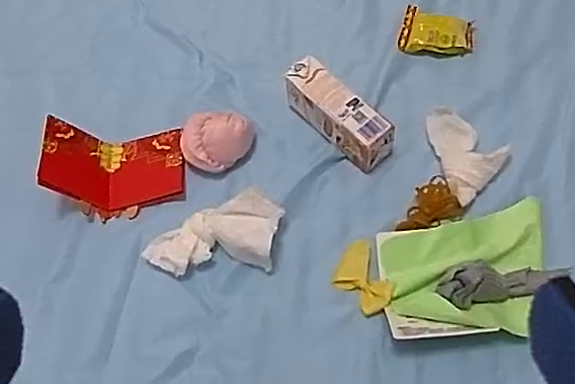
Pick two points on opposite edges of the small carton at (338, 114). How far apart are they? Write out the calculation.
Physical span ≈ 13.0 cm
Endpoints: (287, 70), (386, 155)
Span in the image = √((386 - 287)² + (155 - 70)²) = 130 px
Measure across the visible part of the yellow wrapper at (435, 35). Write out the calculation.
Physical span ≈ 8.4 cm
Endpoints: (401, 26), (472, 46)
Span in the image = √((472 - 401)² + (46 - 26)²) = 74 px
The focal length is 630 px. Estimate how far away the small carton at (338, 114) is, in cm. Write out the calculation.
Distance from the camera = focal length × physical span / span in the image = 630 × 13.0 / 130 = 63.0 cm
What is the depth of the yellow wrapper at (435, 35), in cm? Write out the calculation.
Distance from the camera = focal length × physical span / span in the image = 630 × 8.4 / 74 = 71.5 cm
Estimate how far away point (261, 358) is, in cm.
50.4
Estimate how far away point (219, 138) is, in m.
0.60
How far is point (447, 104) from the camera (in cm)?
64.7
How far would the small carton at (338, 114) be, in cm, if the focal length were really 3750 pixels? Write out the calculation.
Distance from the camera = focal length × physical span / span in the image = 3750 × 13.0 / 130 = 375.0 cm
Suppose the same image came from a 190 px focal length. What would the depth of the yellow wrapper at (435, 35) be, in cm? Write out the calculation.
Distance from the camera = focal length × physical span / span in the image = 190 × 8.4 / 74 = 21.6 cm
